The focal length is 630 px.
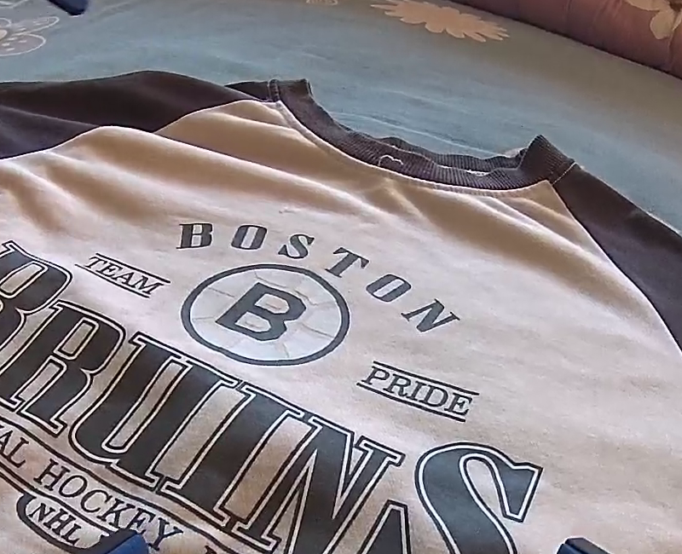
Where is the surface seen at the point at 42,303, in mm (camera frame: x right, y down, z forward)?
(-115, 7, 226)

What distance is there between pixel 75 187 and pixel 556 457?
0.252 meters

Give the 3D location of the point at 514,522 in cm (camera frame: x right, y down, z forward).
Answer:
(5.1, 7.0, 17.0)

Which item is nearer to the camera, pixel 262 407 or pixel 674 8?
pixel 262 407

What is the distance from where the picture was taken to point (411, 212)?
0.311 meters

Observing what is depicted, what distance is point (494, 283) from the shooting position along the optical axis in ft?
0.891

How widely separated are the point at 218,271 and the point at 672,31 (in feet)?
2.274

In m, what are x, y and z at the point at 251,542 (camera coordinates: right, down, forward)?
(-0.025, 0.071, 0.160)

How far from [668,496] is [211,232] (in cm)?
21.6

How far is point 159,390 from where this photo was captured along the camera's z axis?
19.6cm

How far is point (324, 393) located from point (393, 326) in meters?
0.048

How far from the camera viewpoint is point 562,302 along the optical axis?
0.867 feet

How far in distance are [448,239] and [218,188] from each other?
4.52 inches

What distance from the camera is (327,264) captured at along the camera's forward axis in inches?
10.63

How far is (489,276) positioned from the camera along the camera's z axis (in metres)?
0.275

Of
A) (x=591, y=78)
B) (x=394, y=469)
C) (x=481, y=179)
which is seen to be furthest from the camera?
(x=591, y=78)

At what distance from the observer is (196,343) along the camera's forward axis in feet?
0.721

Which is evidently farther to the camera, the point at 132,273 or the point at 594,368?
the point at 132,273

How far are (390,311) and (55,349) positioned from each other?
0.127 m

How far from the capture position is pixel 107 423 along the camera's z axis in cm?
18.7

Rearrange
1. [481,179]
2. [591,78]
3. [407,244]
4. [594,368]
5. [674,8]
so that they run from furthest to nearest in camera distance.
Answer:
[674,8]
[591,78]
[481,179]
[407,244]
[594,368]

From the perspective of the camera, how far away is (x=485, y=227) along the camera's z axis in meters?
0.304

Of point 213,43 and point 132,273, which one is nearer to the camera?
point 132,273
